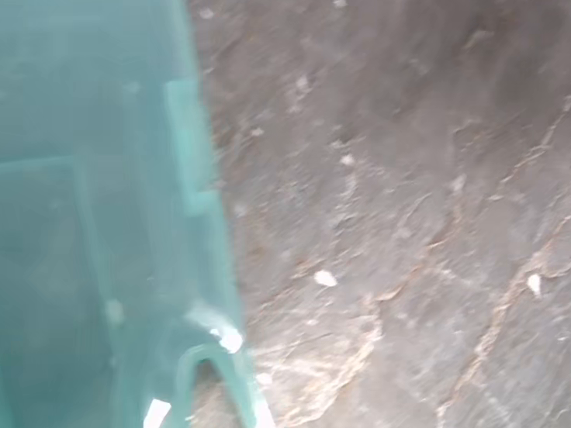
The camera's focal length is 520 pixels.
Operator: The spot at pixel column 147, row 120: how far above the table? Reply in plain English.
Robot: Relative to the table, the height of the spot at pixel column 147, row 120 is 0.0 cm.
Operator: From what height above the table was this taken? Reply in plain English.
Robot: The lens's height over the table is 13.6 cm.
